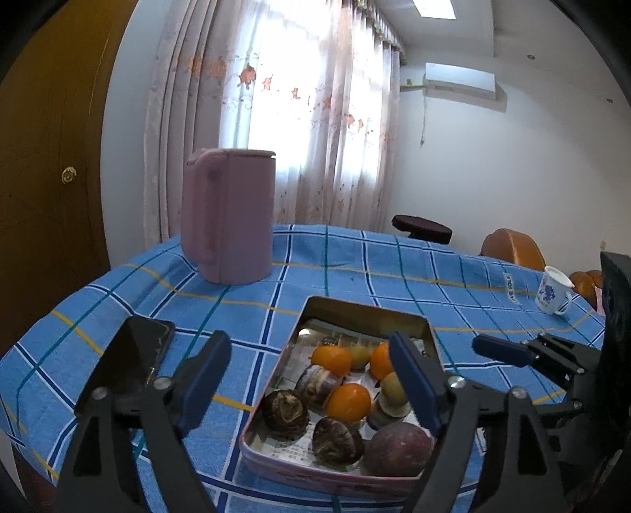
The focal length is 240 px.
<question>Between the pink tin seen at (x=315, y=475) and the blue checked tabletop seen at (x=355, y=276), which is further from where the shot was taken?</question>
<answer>blue checked tabletop</answer>
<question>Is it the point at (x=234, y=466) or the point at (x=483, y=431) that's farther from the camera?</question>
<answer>point at (x=483, y=431)</answer>
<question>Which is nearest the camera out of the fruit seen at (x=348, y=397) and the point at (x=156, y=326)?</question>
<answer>fruit seen at (x=348, y=397)</answer>
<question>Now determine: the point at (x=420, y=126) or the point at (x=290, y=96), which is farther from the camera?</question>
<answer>point at (x=420, y=126)</answer>
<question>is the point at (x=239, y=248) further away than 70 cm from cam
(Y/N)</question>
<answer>N</answer>
